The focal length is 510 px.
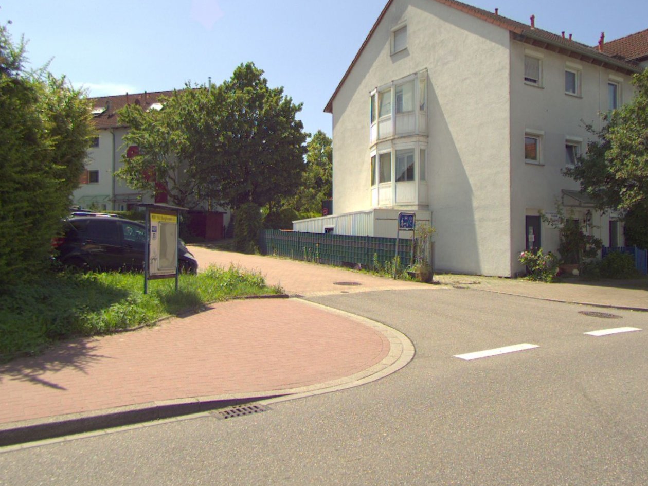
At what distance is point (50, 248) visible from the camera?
9.57m

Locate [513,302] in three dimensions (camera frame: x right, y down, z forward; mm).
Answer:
(4111, 1241, 11512)

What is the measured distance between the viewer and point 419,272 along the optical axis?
1598 cm

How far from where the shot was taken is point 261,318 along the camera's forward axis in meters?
8.43

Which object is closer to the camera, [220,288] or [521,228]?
[220,288]

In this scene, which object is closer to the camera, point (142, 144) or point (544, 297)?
point (544, 297)

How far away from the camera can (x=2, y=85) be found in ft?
21.7

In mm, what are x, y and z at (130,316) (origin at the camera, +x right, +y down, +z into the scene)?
(-2929, 1064, 7456)

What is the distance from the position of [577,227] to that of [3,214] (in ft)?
65.7

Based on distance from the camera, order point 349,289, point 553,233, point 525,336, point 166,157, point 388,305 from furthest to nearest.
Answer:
point 166,157, point 553,233, point 349,289, point 388,305, point 525,336

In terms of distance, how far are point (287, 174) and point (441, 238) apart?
1263 cm

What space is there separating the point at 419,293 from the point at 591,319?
357 cm

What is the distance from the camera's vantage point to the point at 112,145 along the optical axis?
37.9 m

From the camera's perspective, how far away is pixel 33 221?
7.60m

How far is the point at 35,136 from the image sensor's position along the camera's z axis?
7619 mm

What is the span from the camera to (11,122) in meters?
6.74

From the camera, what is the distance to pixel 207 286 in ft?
34.4

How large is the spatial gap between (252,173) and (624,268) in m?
18.2

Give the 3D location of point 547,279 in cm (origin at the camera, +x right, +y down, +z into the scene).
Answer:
(703, 110, 1669)

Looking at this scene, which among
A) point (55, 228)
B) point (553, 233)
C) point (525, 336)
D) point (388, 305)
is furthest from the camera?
point (553, 233)

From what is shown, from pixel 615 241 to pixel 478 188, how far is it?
7588mm

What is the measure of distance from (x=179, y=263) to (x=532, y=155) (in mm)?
13837

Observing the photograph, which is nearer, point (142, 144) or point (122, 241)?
point (122, 241)
